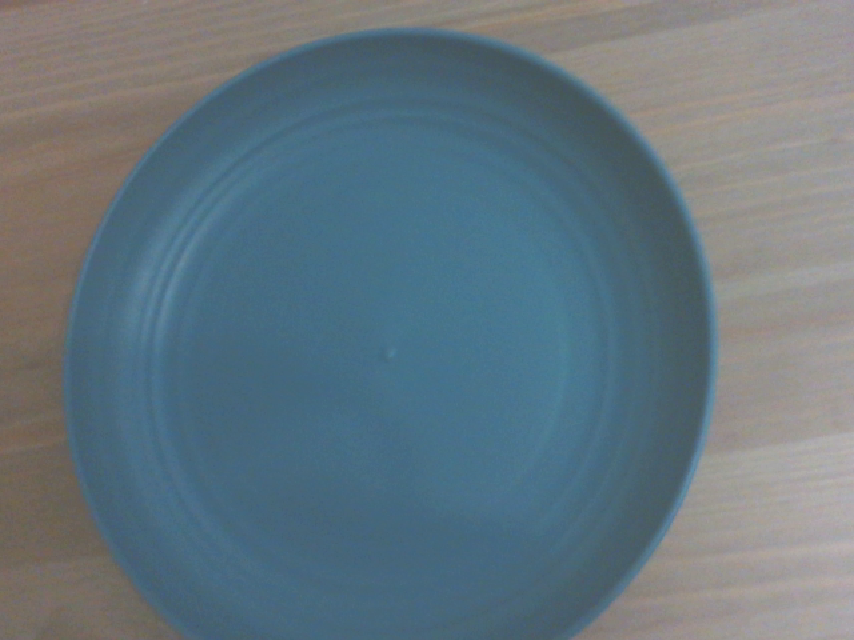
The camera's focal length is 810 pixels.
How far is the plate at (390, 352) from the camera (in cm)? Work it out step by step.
Real span ≈ 20.2 cm
Edge pixels: (68, 334), (714, 334)
Span in pixels = 714 − 68 = 646 px
Depth = focal length × real span ÷ span in pixels = 810 × 20.2 ÷ 646 = 25.3 cm
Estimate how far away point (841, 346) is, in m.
0.255
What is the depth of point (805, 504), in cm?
24.9
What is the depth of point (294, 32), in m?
0.292
